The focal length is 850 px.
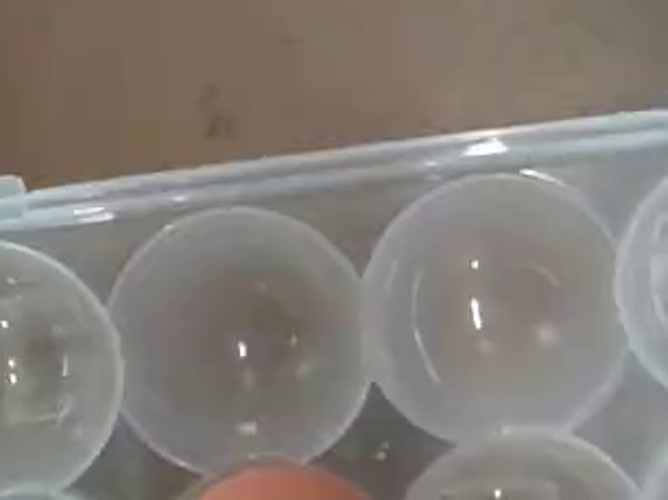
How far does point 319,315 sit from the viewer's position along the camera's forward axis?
16.1 centimetres

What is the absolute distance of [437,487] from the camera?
161 millimetres

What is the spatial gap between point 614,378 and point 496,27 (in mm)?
77

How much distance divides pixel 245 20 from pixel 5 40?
0.052 metres

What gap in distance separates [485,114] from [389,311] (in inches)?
1.99

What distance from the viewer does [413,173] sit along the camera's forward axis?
15.0 centimetres

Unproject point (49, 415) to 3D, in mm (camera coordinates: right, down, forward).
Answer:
(-59, 34, 172)

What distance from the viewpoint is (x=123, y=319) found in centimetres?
15.9

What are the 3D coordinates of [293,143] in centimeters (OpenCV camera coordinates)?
(-0.9, -2.3, 18.2)

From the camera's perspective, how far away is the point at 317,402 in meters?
0.160

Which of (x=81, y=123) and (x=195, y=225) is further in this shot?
(x=81, y=123)

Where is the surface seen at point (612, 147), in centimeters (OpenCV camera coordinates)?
(4.9, -1.8, 14.8)

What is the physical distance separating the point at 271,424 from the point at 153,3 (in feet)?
0.302

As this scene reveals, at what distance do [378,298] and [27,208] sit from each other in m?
0.065

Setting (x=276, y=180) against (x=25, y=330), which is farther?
(x=25, y=330)

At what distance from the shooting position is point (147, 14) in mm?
183

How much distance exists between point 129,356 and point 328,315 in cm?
3.9

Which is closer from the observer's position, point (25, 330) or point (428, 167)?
point (428, 167)

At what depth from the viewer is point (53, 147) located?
0.601 ft

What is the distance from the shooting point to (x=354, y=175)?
0.493ft

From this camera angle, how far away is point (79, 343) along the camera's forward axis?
0.168 metres
